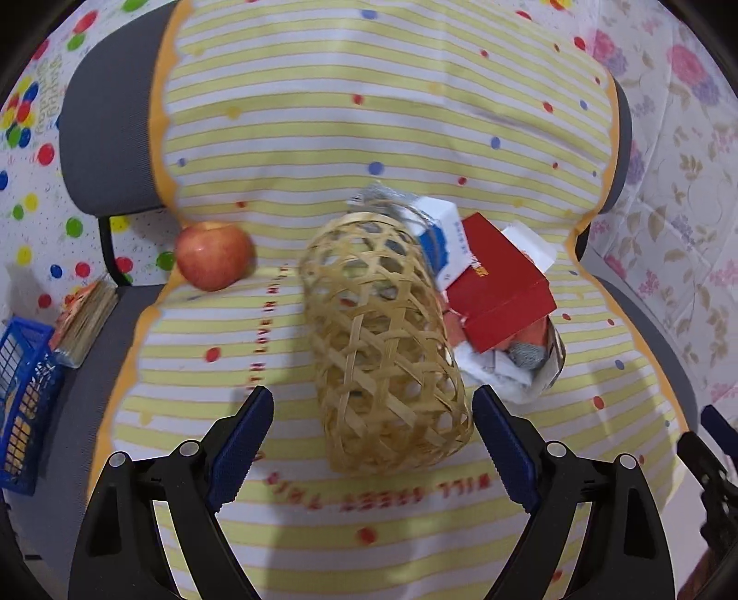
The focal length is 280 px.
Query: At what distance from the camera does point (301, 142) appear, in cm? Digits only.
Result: 21
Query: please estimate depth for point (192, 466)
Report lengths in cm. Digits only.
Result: 6
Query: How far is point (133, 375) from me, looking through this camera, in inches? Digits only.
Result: 7
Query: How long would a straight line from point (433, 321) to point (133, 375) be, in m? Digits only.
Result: 0.24
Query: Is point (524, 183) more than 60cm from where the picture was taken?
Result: No
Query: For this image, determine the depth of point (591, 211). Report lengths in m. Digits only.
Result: 0.31
